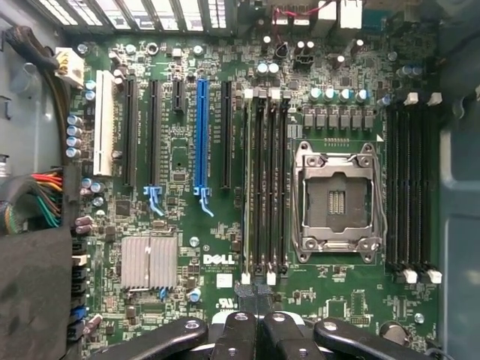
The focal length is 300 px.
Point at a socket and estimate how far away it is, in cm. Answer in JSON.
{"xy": [334, 202], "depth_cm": 25.4}
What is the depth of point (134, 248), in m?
0.243
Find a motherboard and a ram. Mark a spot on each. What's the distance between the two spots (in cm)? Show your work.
Motherboard: pixel (187, 263), depth ≈ 25.3 cm
Ram: pixel (249, 183), depth ≈ 23.7 cm
Offset in the image plane ≈ 8.6 cm
Depth offset = 25.3 − 23.7 = 1.6 cm
Straight-line distance = √(offset in the image plane² + depth offset²) = √(8.6² + 1.6²) = 8.7 cm
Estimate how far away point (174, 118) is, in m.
0.256
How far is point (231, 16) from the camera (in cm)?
22.9
